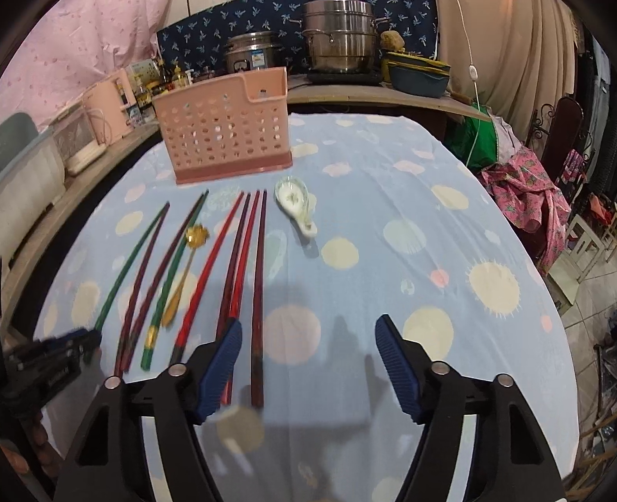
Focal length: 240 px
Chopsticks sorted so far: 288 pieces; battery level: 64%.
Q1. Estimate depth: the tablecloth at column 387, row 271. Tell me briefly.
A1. Roughly 205 mm from the viewpoint.

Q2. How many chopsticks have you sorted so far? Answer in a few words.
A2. 288 pieces

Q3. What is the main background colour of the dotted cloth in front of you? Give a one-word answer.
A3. Blue

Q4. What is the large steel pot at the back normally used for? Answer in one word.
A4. Cooking

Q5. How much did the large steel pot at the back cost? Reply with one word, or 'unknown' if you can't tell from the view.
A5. Unknown

